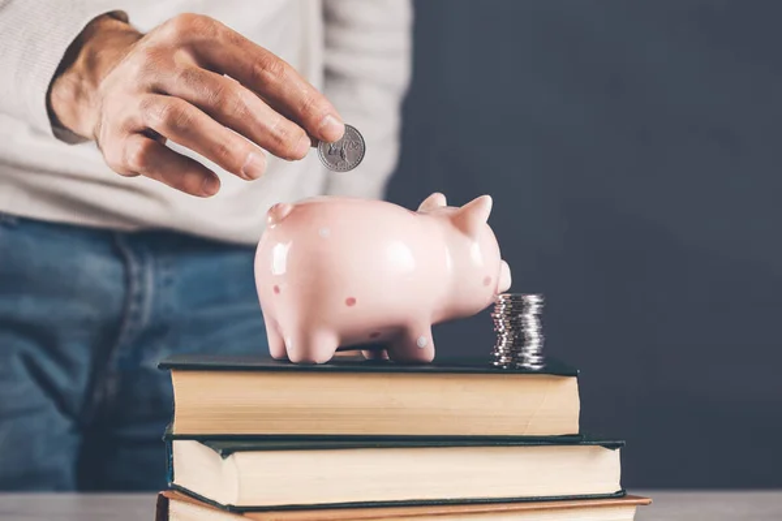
How much distance separates the camera from the book seen at 390,470? 703 millimetres
What's the length of the vector from pixel 463,409 to the stack of coins seen at 518,331? 54 millimetres
Depth of the coin held between fingers seen at 343,151 from the viewer? 804 millimetres
Estimate how far from the lens the stack of coins seen at 518,331 is. 755 millimetres
